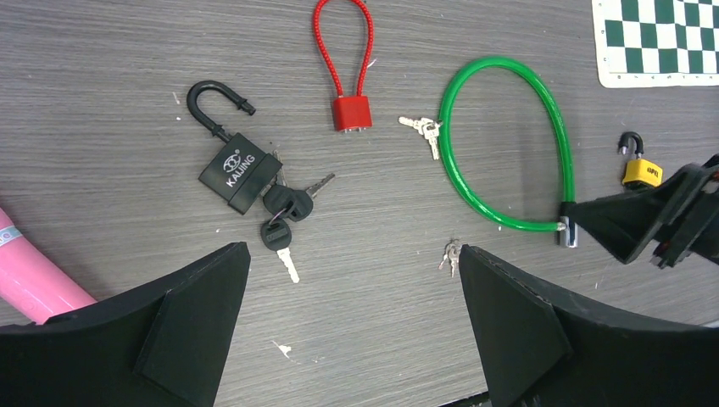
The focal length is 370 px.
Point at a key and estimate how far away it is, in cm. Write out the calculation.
Position in the image: (275, 233)
Edge pixels: (269, 220), (299, 280)
Size in pixels = sqrt((299 - 269)**2 + (280 - 220)**2) = 67 px
Real size ~ 6.5 cm
Distance from the camera = focal length * real size / size in pixels = 370 * 6.5 / 67 = 35.9 cm
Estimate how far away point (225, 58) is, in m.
0.329
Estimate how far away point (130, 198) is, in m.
0.302
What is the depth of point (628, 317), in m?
0.071
